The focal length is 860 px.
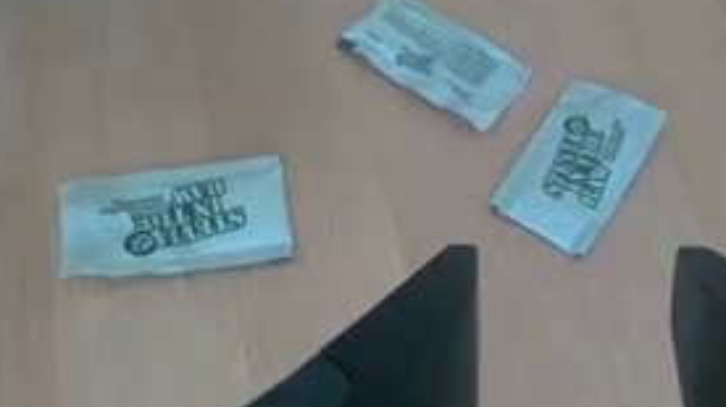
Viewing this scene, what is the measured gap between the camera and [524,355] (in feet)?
0.741

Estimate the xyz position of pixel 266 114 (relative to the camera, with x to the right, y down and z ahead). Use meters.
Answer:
(-0.028, -0.028, 0.266)

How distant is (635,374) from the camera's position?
22.3 cm

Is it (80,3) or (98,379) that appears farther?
(80,3)

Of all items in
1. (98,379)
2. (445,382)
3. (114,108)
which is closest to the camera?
(445,382)

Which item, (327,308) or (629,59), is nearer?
(327,308)

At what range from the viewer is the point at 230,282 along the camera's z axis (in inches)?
9.20

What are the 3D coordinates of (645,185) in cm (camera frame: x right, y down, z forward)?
(8.8, -0.6, 25.4)

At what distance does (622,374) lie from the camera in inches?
8.77

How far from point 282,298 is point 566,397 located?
79 mm

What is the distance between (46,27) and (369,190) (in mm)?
120

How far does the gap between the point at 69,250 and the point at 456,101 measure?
0.119 metres

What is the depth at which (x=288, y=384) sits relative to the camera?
73 mm

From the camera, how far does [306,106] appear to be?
26.8 centimetres

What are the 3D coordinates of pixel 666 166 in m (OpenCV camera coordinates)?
(0.096, -0.012, 0.259)

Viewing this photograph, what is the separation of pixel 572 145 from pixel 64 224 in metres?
0.147

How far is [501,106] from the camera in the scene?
268mm

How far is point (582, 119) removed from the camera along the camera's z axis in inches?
10.47

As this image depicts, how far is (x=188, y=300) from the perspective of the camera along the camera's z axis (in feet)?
0.758

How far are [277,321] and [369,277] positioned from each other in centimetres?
2.7

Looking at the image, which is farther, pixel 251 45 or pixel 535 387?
pixel 251 45

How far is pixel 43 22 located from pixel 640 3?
7.95 inches

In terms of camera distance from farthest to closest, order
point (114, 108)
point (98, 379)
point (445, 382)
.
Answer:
point (114, 108) > point (98, 379) > point (445, 382)
